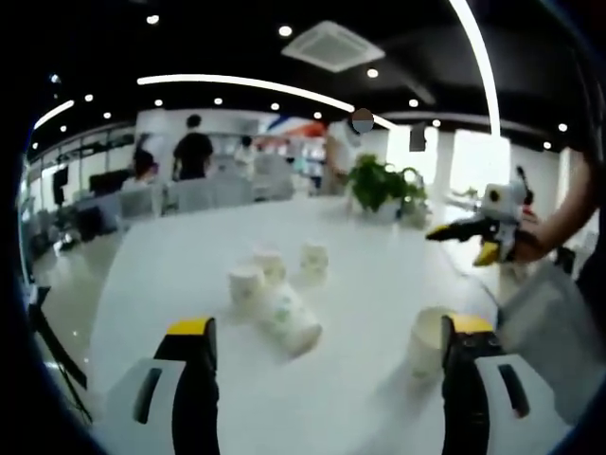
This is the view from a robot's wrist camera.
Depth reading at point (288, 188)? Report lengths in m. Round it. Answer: 2.5
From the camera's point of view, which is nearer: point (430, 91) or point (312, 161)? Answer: point (430, 91)
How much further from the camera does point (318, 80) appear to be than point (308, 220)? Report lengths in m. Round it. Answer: 2.5
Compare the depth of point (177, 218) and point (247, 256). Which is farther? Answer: point (177, 218)
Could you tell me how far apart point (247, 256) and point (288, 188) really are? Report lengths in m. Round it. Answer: 2.1
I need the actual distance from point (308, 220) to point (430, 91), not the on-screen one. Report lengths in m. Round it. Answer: 4.3
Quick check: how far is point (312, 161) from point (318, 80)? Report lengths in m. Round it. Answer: 2.4
